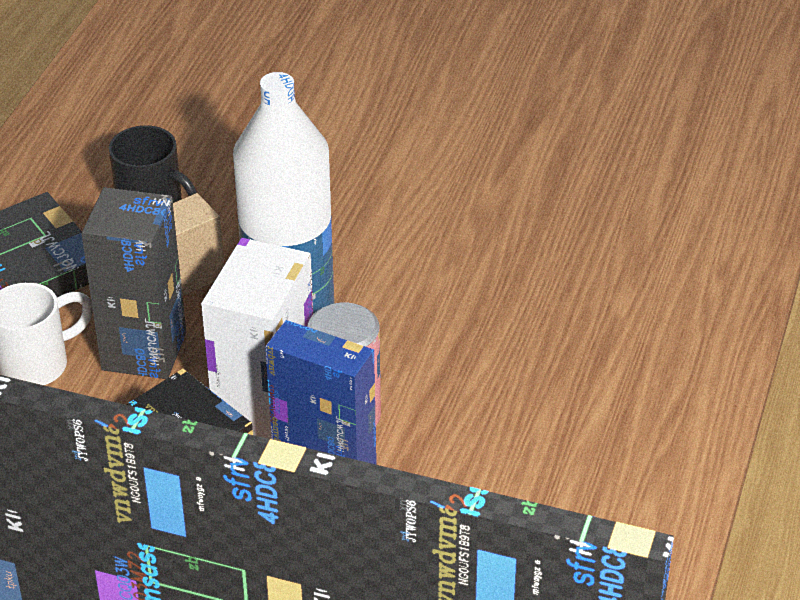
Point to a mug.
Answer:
[36, 331]

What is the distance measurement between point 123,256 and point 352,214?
0.353 meters

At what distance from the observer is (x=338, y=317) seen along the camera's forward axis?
1.874m

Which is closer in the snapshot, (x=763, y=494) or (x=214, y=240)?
(x=214, y=240)

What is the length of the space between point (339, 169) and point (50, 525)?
989mm

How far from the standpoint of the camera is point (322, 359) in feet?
5.743

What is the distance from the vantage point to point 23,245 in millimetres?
2093

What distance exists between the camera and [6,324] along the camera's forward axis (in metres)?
1.995

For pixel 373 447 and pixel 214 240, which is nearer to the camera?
pixel 373 447

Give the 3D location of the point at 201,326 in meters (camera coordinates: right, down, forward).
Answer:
(-0.199, 0.027, 2.043)

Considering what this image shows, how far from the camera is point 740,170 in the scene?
2.221 metres

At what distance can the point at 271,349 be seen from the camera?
176.3cm

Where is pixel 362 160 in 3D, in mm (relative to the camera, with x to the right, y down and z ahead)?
(-41, -153, 2237)

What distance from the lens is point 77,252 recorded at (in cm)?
208.4

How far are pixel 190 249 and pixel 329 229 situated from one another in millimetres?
186

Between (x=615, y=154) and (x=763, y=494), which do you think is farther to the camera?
(x=763, y=494)

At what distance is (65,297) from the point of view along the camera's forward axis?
6.479 ft

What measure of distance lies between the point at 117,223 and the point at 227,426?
0.276 meters
